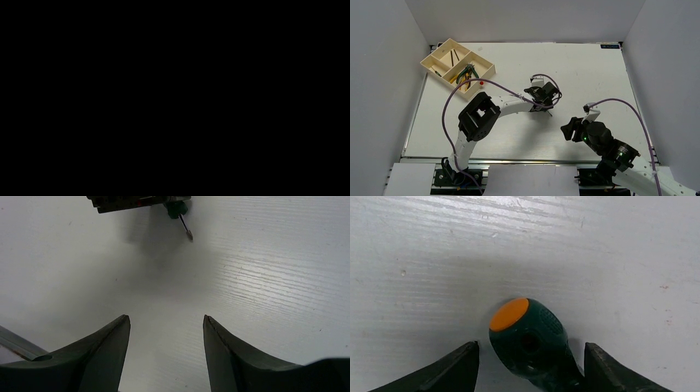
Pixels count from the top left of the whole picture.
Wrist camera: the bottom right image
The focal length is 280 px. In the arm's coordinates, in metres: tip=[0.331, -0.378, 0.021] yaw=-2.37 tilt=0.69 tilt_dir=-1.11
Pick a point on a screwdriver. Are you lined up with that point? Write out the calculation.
Screwdriver: at (523, 333)
Going straight down, the gripper lands at: (529, 348)
Error right in the image ≈ -0.007 m
Error up in the image ≈ 0.015 m
Image right, in the arm's axes = (cos(yaw), sin(yaw)) = (cos(-2.37), sin(-2.37)) = (-0.717, -0.697)
Image up, in the arm's axes = (-sin(yaw), cos(yaw)) = (0.697, -0.717)
Move = error right · image right + error up · image up = -0.007 · (-0.717, -0.697) + 0.015 · (0.697, -0.717) = (0.015, -0.006) m
New position = tip + move = (0.331, -0.378) + (0.015, -0.006) = (0.346, -0.384) m
Distance to move = √(0.015² + (-0.006)²) = 0.016 m
Lined up (within 0.02 m)? 0.016 < 0.02, so yes
